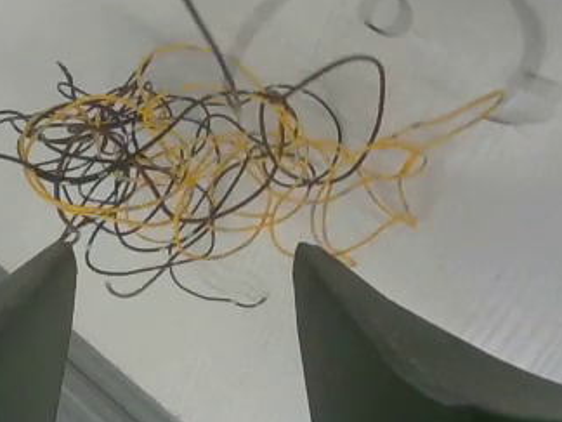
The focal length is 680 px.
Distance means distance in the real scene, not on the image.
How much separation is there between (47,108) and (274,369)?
208 millimetres

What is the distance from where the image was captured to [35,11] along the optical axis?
40.0 centimetres

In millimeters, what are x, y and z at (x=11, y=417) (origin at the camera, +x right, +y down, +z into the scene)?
(-39, 30, 94)

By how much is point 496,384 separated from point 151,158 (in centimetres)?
31.2

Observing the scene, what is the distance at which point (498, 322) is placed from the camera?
307 mm

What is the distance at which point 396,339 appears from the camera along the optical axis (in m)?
0.094

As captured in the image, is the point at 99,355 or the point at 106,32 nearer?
the point at 106,32

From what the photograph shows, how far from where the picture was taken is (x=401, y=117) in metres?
0.313

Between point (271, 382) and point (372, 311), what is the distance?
267 millimetres

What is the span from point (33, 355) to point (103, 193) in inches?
11.63

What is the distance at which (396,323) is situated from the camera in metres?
0.100

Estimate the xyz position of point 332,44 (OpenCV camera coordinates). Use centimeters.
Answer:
(2.4, -7.9, 32.2)

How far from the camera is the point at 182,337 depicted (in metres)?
0.382

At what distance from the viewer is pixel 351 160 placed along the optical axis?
32.6cm

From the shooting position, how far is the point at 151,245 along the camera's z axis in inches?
15.10

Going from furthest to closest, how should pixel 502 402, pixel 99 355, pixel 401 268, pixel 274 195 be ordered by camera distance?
pixel 99 355
pixel 274 195
pixel 401 268
pixel 502 402

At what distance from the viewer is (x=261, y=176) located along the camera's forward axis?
0.348 meters

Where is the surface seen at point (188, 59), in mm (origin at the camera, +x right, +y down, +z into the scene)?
(-50, -82, 357)

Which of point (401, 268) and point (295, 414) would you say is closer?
point (401, 268)

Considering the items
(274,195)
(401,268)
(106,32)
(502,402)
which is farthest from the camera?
(106,32)

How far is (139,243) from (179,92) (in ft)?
0.301

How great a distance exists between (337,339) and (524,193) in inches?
8.17

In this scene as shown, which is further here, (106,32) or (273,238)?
(106,32)
